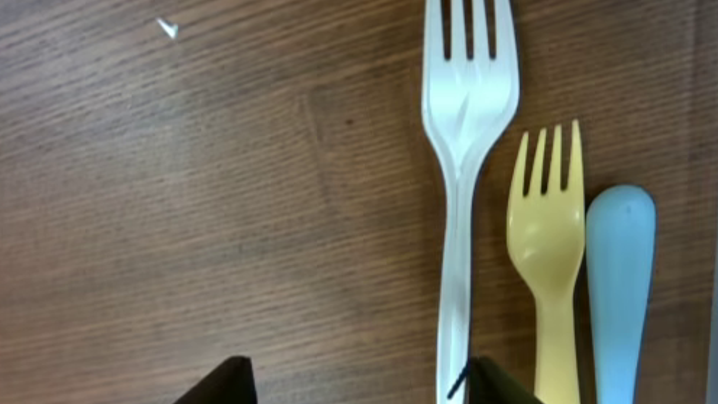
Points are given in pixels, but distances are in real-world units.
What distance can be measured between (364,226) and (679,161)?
106mm

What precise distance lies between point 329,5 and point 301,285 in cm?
9.4

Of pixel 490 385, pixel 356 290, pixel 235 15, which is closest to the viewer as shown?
pixel 490 385

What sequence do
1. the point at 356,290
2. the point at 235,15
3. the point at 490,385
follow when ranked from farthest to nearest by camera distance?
1. the point at 356,290
2. the point at 235,15
3. the point at 490,385

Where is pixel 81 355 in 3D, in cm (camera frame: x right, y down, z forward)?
(-10.8, 6.0, 18.1)

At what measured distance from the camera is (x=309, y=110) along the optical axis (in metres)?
0.152

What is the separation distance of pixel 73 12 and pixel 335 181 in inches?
3.80

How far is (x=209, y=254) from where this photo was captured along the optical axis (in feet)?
0.549

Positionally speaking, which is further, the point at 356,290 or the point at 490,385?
the point at 356,290

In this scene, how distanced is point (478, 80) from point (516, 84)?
1.1 cm

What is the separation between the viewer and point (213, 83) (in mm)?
151

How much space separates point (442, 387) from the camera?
0.581 feet

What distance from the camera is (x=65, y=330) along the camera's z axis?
17.9cm

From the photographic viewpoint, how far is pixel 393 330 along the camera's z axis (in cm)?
17.3

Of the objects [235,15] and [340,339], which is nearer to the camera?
[235,15]

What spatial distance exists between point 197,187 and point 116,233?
3.5cm

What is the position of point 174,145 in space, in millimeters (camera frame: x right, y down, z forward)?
(-61, -19, 157)

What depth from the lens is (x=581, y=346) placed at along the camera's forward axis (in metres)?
0.172

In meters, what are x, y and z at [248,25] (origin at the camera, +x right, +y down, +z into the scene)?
(-0.034, -0.054, 0.146)

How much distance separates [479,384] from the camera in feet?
0.274

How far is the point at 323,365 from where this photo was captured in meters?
0.179

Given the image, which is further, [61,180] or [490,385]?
[61,180]

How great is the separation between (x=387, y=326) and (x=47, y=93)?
14.0cm
